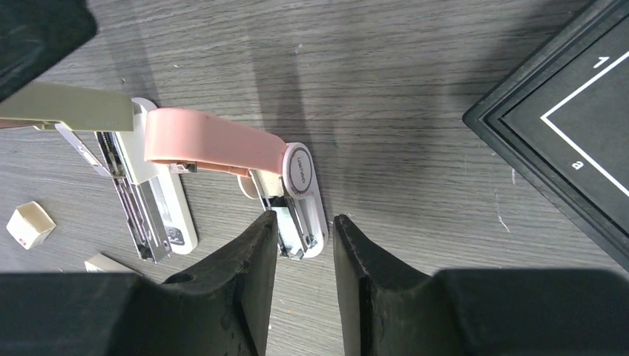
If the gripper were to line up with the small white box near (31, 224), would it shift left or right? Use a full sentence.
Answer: Relative to the gripper, the small white box near (31, 224) is on the left.
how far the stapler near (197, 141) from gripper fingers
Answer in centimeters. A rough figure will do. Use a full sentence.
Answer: The gap from the gripper tips to the stapler near (197, 141) is around 7 centimeters.
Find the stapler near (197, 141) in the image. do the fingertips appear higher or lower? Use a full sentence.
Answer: In the image, the fingertips appear lower than the stapler near (197, 141).
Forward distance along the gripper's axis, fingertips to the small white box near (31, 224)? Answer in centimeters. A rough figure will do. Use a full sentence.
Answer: The small white box near (31, 224) lies ahead of the gripper tips, along the gripper axis, by 8 centimeters.
